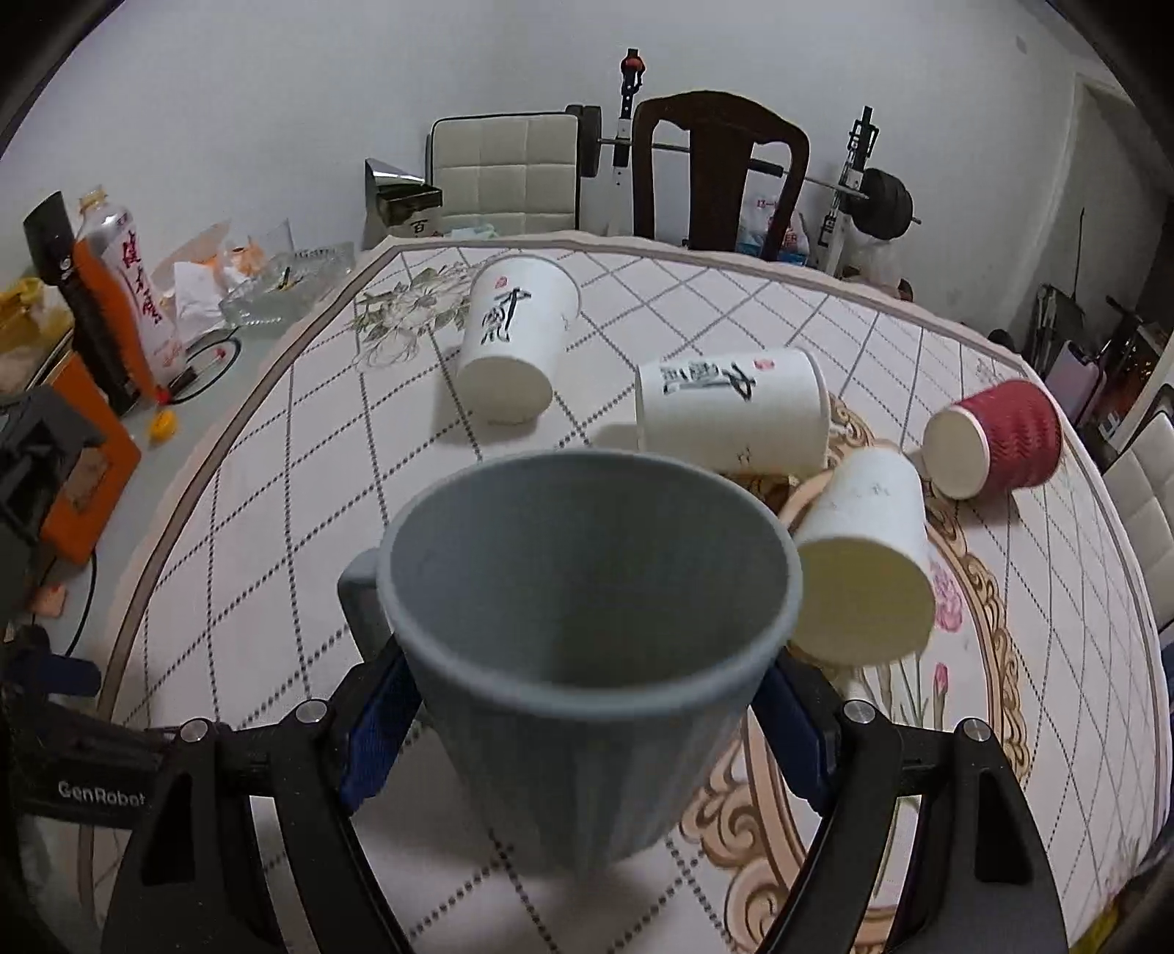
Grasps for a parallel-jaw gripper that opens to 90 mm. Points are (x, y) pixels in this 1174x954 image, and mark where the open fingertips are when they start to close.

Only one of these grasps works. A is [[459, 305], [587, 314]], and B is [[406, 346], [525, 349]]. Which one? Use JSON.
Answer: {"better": "A", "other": "finger_hits_object"}

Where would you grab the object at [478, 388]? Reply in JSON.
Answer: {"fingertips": [[451, 335], [587, 336]]}

